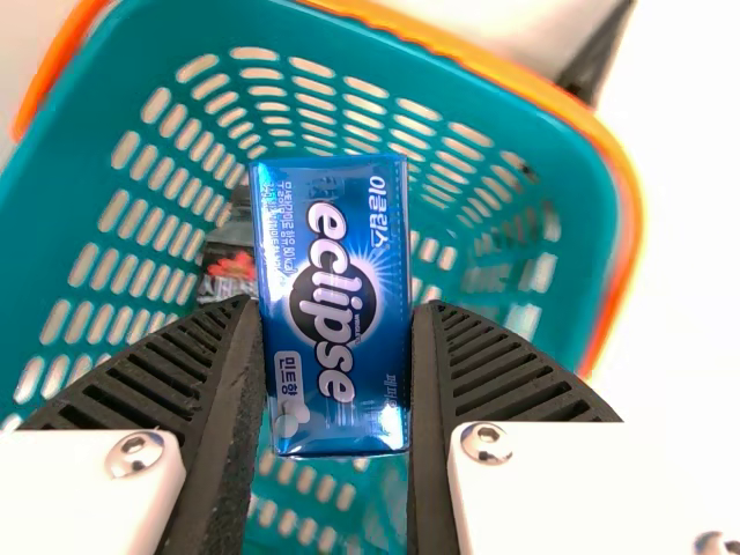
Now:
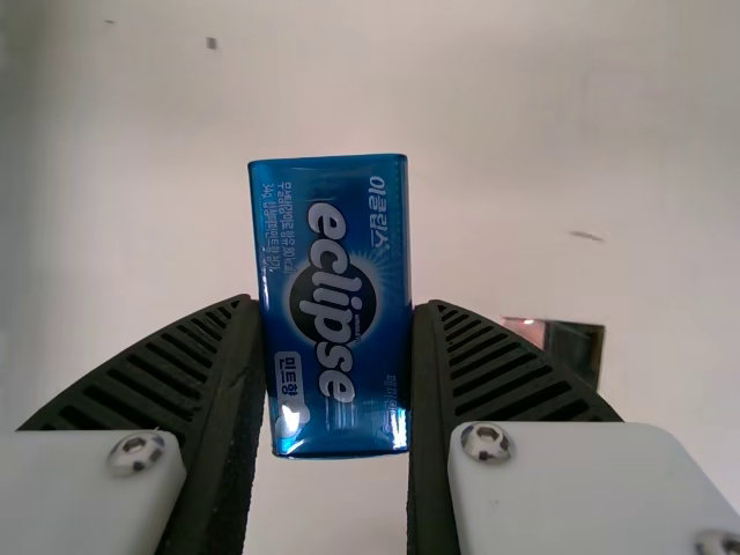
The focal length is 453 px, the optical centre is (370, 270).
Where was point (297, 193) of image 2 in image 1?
moved
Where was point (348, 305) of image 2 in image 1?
moved
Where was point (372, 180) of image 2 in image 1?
moved
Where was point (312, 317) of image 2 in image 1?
moved
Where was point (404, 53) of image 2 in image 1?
out of view
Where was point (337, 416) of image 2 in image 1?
moved
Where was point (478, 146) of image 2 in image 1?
out of view
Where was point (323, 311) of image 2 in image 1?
moved
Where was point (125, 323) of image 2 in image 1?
out of view
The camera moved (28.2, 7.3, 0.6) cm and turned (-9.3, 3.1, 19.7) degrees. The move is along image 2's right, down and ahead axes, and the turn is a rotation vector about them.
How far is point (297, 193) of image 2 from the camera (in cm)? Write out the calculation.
Same point in image 1: it moved, so can't triangulate
Depth ≈ 10.9 cm
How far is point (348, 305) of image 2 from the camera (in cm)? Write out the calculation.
Same point in image 1: it moved, so can't triangulate
Depth ≈ 11.2 cm
